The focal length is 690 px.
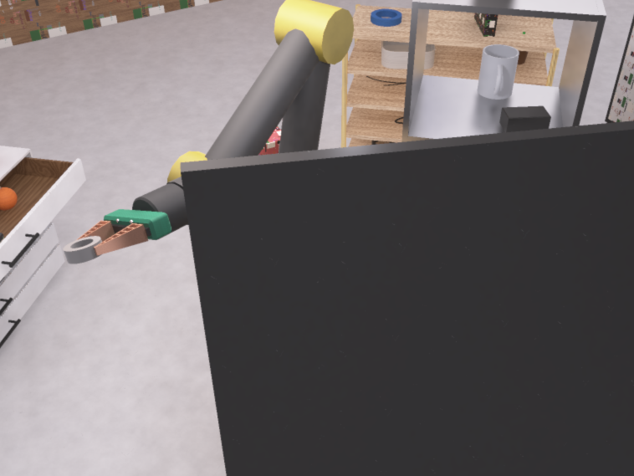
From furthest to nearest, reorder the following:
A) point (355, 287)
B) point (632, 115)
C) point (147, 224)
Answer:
point (632, 115) → point (147, 224) → point (355, 287)

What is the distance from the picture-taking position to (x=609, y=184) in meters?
0.875

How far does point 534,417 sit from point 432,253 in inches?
17.35

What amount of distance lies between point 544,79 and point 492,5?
1356 mm

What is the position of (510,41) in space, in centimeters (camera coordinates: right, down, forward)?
(64.9, -65.9, 231.9)

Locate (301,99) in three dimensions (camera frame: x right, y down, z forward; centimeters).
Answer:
(-2.8, -24.8, 123.8)

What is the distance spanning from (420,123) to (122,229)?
2.054ft

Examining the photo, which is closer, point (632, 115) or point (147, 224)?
point (147, 224)

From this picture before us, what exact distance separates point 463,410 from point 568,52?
0.751 m

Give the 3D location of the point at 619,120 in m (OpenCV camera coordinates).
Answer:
(0.705, -0.273, 1.612)

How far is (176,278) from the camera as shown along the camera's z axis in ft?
7.843

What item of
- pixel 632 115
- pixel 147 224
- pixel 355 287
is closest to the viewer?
pixel 355 287

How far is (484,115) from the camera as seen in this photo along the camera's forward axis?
4.459 feet

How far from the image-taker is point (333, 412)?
106.0cm

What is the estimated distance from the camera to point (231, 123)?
3.740 ft

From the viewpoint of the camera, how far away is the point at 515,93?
1436 millimetres

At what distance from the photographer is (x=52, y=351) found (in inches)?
83.84

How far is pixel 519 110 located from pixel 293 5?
18.26 inches

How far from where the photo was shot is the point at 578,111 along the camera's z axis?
3.921 ft

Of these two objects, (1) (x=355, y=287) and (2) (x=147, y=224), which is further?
(2) (x=147, y=224)

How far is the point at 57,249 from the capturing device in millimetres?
2397

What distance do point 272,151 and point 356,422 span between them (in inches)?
23.65
